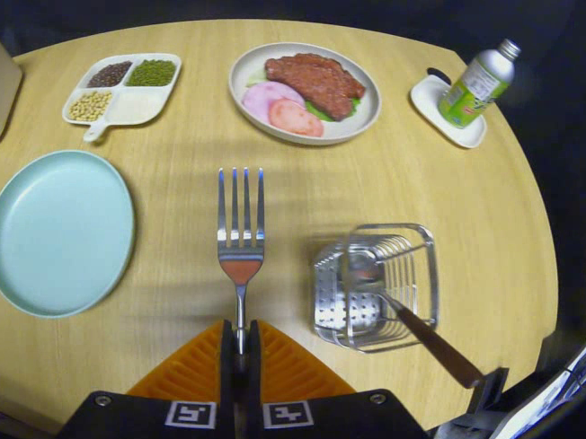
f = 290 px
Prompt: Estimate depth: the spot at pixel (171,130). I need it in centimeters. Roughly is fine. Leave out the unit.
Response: 32

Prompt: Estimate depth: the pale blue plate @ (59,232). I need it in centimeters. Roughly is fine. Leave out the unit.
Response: 25

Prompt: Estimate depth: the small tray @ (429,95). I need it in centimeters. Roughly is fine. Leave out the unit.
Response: 39

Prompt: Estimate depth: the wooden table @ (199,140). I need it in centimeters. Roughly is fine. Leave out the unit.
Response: 32

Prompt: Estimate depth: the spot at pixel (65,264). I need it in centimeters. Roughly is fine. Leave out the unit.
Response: 24

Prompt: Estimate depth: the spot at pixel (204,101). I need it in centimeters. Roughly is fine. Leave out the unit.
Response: 34

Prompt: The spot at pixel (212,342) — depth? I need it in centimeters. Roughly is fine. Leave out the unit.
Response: 12

